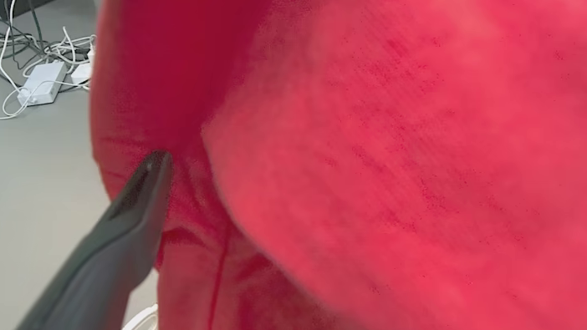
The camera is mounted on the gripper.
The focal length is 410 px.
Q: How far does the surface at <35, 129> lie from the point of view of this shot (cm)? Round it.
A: 98 cm
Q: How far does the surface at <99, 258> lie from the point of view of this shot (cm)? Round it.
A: 7 cm
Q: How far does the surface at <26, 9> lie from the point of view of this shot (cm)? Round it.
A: 149 cm
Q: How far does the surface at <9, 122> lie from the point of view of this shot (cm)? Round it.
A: 100 cm
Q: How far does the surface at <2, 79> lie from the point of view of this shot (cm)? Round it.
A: 117 cm
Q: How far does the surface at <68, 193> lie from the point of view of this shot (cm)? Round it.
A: 82 cm
